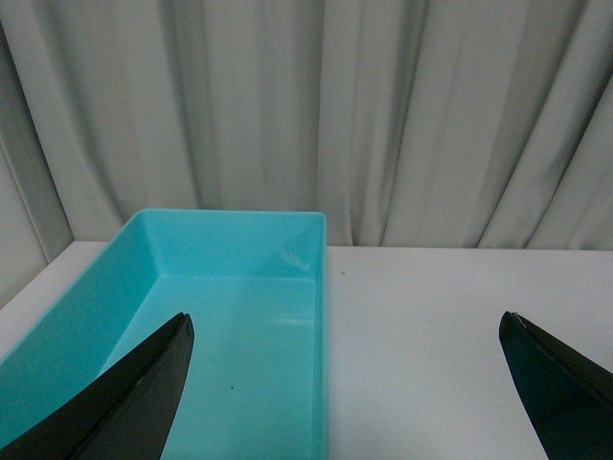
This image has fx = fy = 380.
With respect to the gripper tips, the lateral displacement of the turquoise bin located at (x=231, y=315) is 3.8 in to the left.
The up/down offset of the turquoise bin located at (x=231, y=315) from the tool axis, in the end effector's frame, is 9.3 in down.
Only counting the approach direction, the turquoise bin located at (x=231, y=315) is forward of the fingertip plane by 10.4 in.
